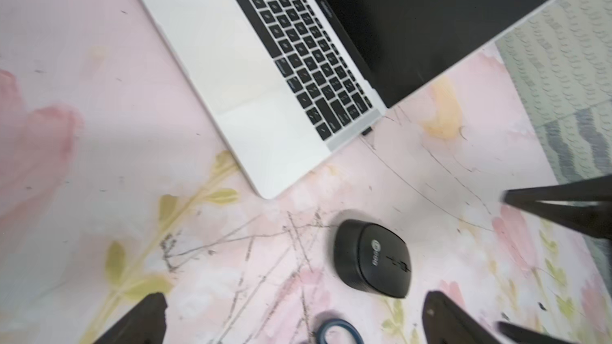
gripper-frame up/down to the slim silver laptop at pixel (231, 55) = 46 mm up
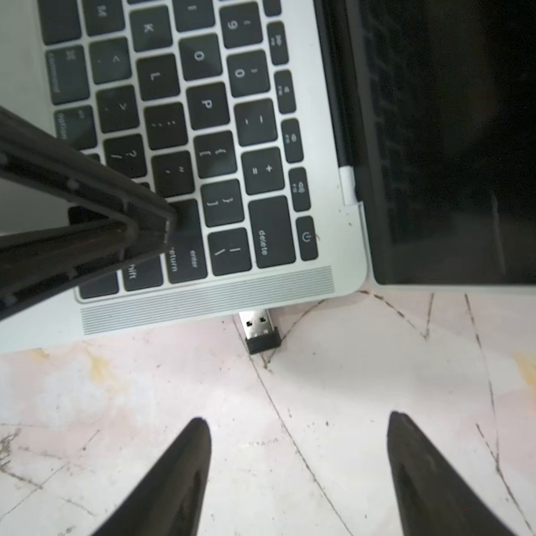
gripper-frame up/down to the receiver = 6 mm up
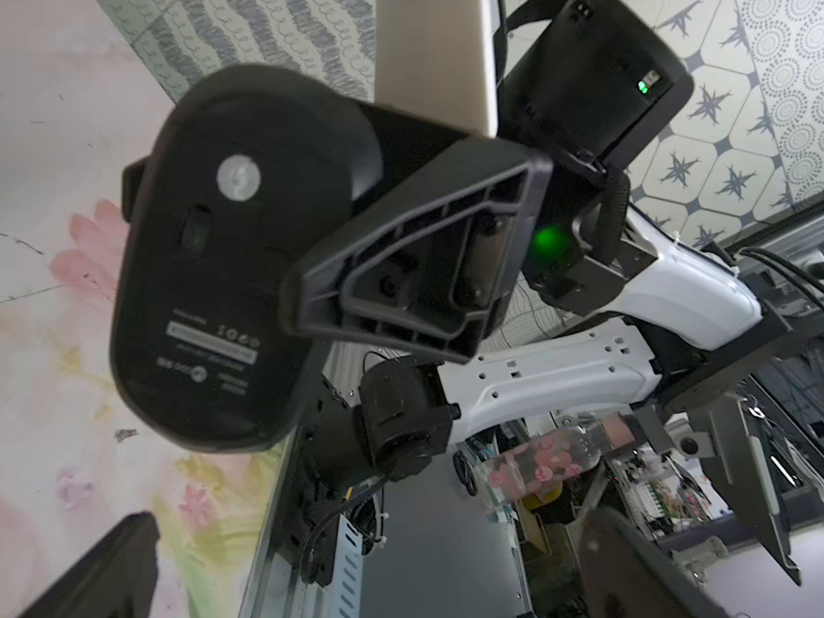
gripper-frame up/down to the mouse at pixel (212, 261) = 33 mm up
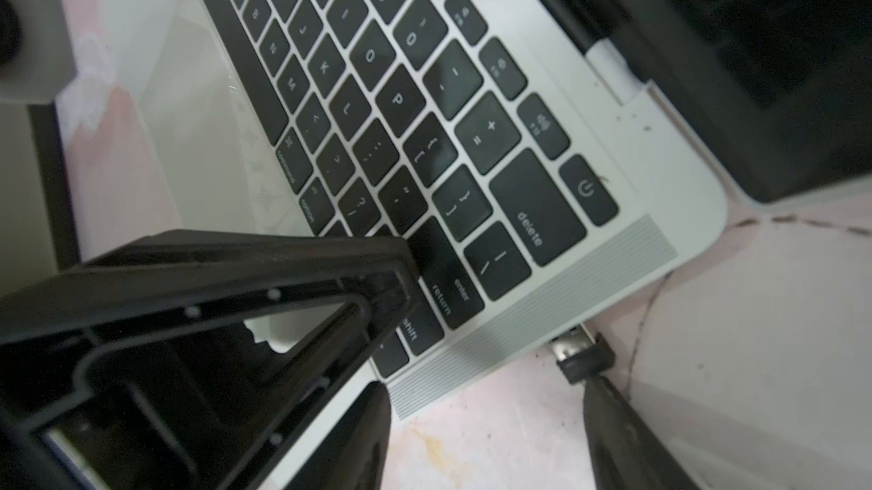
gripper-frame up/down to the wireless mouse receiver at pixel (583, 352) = 13 mm up
